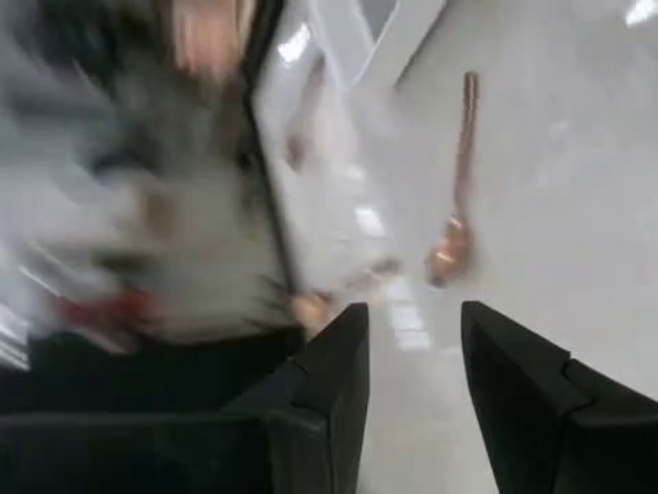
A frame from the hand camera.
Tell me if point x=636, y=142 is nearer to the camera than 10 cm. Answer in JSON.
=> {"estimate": false}
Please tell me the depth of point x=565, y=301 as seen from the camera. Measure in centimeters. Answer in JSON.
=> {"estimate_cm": 25.8}
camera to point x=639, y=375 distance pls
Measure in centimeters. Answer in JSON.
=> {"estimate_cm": 21.9}
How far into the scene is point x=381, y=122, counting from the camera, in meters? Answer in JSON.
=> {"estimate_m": 0.429}
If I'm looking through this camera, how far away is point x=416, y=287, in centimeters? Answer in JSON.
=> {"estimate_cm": 39.3}
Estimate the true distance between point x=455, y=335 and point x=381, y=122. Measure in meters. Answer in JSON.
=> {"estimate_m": 0.214}
